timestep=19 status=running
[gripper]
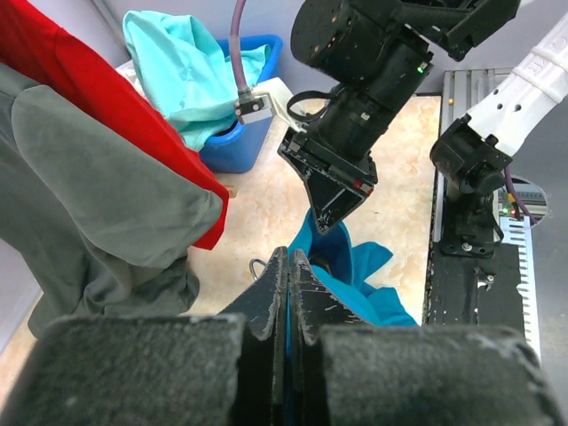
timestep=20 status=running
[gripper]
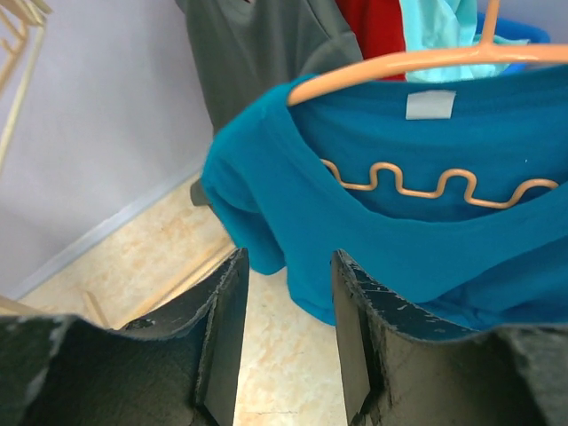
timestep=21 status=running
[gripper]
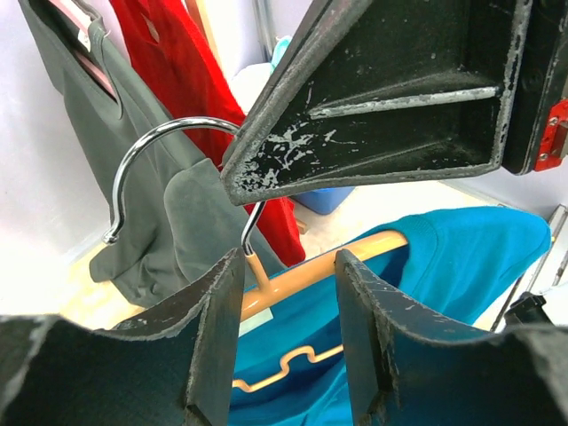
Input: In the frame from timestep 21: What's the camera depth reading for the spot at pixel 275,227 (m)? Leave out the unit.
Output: 0.386
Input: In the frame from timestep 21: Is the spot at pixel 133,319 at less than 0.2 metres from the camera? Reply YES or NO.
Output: YES.
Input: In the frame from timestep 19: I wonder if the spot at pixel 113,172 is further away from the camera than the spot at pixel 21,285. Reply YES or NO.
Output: NO.
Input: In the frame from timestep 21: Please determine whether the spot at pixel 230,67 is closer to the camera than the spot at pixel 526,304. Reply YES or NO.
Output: NO.
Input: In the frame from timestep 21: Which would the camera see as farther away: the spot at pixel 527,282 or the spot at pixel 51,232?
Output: spot at pixel 51,232
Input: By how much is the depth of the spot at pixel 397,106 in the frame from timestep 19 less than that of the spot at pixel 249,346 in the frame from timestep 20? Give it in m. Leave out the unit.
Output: 0.257
